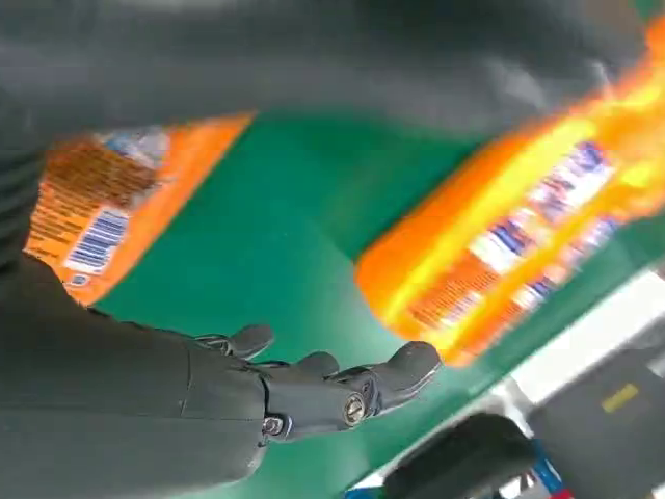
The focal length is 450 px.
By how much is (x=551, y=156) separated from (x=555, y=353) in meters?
0.500

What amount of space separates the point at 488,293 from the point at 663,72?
6.86 inches

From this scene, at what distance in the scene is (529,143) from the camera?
284mm

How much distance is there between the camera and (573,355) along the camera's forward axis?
676mm

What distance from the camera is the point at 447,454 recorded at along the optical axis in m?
0.788

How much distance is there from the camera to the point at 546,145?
0.281 meters

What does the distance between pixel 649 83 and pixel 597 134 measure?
40mm

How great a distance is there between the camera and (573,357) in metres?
0.677

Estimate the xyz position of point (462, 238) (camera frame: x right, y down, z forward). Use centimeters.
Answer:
(8.6, -0.7, 29.8)

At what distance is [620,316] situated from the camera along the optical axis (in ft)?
2.167

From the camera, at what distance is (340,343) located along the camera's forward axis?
0.428 m

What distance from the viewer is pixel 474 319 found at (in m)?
0.359

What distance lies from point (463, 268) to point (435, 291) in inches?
0.95

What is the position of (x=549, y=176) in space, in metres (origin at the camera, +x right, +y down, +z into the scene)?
(0.137, -0.046, 0.285)

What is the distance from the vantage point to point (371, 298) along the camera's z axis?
1.051 ft

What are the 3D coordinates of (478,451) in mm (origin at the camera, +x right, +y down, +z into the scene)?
(251, 348, 769)
